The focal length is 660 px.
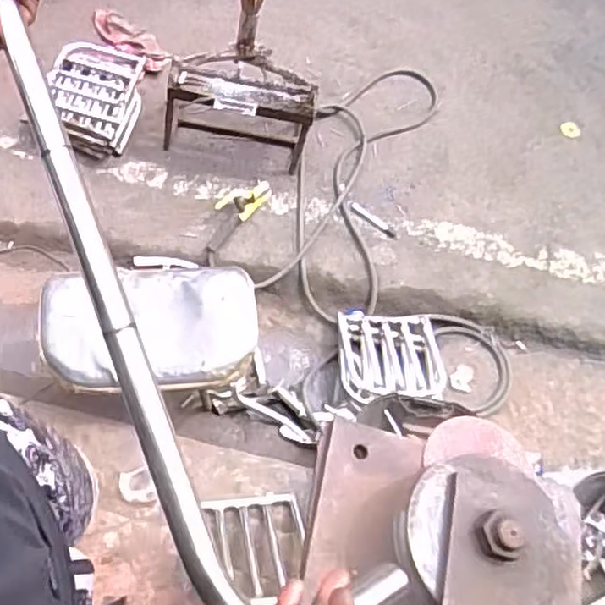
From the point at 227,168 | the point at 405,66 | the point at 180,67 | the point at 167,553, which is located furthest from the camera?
the point at 405,66

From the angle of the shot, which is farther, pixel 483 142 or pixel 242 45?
pixel 483 142

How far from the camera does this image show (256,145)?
1.93 metres

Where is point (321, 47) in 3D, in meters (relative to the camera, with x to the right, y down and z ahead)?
(0.060, -0.826, 2.116)

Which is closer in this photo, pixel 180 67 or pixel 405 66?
pixel 180 67

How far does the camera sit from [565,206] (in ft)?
6.68

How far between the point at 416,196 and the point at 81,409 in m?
1.10

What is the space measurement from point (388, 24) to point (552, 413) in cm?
129.3

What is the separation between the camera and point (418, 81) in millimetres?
2113

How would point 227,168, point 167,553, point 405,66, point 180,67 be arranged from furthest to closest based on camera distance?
point 405,66, point 227,168, point 180,67, point 167,553

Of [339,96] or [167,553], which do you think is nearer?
[167,553]

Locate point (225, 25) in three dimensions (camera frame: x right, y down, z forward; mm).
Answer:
(-253, -917, 2112)

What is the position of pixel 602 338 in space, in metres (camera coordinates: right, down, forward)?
(0.770, 0.081, 1.911)

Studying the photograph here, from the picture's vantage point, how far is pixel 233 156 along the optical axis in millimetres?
1926

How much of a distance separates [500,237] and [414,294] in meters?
0.32

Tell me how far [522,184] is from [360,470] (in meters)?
1.60

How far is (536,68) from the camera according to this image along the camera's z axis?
7.293 feet

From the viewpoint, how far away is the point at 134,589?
53.48 inches

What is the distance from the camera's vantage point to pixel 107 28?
2012 mm

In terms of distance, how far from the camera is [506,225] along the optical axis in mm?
1974

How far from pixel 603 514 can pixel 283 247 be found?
938mm

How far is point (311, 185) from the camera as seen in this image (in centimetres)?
191.7

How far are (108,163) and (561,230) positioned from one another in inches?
51.14
